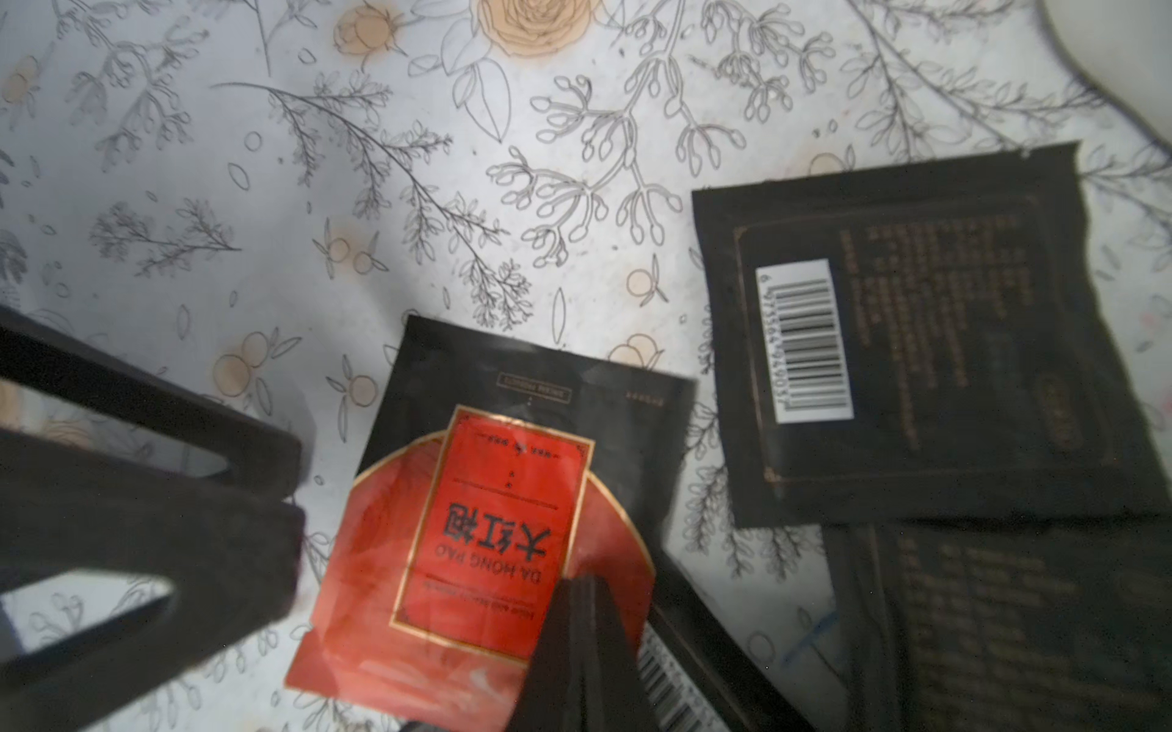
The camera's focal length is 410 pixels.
The barcode at (795,288) length? -> 3.6cm.
how wide would u say the barcode at (795,288) is -> 1.7cm.
How far into the scene is the barcode at (795,288), counting from the camera? -> 9.8cm.
